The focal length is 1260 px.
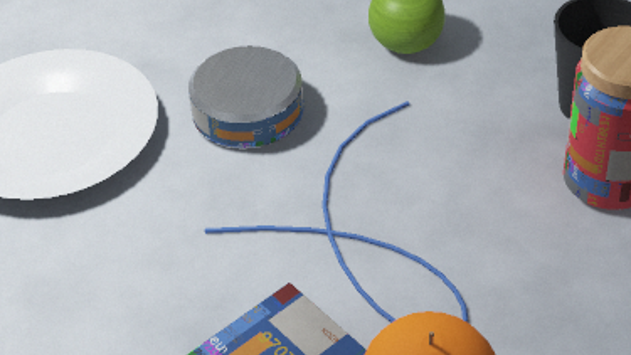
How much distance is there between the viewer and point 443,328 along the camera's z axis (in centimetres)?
72.4

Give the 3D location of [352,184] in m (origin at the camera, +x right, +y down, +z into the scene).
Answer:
(0.027, 0.005, 0.911)

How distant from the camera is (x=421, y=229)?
87.8 cm

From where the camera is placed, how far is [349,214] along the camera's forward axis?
890 mm

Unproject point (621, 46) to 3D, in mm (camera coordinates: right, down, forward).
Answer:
(201, -86, 819)

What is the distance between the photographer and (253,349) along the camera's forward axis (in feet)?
2.57

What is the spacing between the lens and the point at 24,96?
3.227 ft

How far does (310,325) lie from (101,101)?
11.30 inches

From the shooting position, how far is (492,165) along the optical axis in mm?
917

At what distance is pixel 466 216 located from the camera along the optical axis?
2.901ft

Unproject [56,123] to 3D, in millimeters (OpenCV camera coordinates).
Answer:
(-196, -41, 963)

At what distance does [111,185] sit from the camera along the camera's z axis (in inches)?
36.23

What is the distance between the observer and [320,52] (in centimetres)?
101.3
